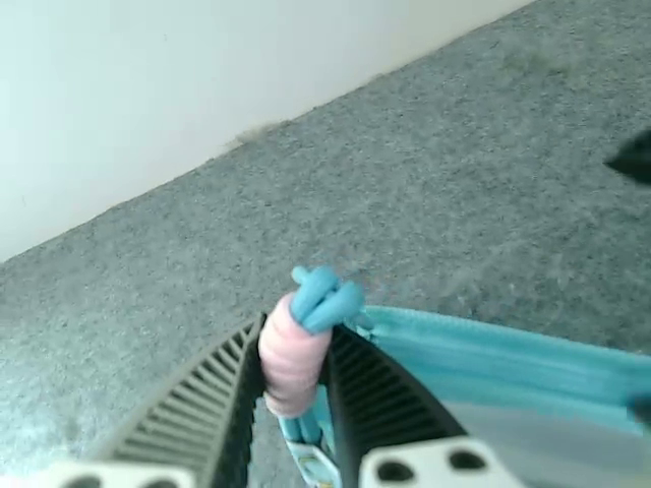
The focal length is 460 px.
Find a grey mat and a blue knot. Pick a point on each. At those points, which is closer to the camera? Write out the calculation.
Grey mat: at (458, 153), depth ≈ 38.1 cm
Blue knot: at (322, 297), depth ≈ 9.5 cm
Depths: 9.5 < 38.1
Closer to the camera: blue knot
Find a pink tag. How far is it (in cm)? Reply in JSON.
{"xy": [293, 364], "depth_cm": 9.7}
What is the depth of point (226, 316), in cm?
34.4
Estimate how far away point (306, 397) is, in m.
0.106
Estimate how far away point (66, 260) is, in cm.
43.1
